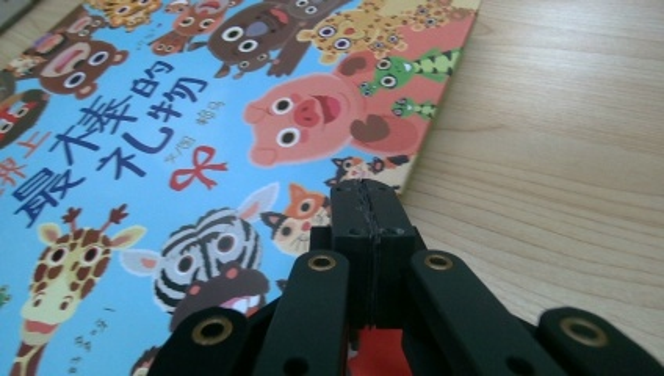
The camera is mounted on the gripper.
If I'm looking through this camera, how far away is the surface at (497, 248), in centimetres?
12.4 centimetres
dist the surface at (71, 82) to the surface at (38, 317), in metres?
0.133 metres
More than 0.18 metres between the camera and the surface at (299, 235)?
No
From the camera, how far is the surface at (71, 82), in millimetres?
189 millimetres
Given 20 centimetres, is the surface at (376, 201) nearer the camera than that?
Yes
